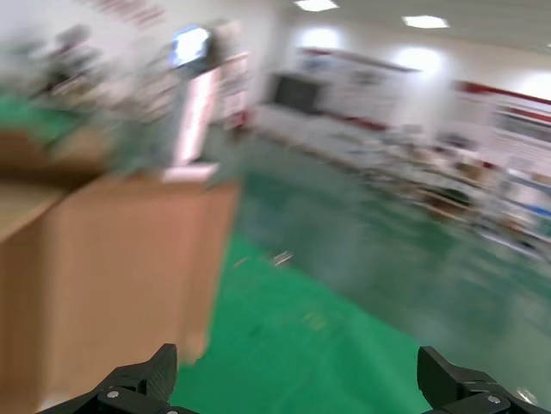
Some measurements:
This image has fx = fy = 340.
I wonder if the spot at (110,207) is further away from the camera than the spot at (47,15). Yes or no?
No
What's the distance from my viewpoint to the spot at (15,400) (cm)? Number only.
33
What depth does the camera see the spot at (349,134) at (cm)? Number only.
594
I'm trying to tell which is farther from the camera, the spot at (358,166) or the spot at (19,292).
spot at (358,166)
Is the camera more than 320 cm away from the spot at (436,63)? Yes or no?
Yes
